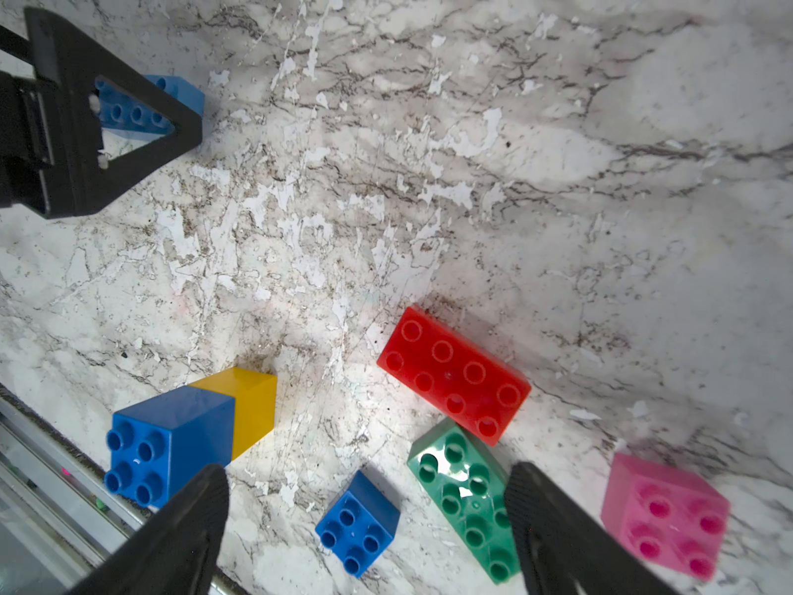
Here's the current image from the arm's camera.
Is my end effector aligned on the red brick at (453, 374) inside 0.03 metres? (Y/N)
N.
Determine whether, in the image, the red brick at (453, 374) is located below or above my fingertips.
Above.
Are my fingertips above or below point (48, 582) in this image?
Above.
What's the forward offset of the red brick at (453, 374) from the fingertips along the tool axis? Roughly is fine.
Approx. 6 centimetres.
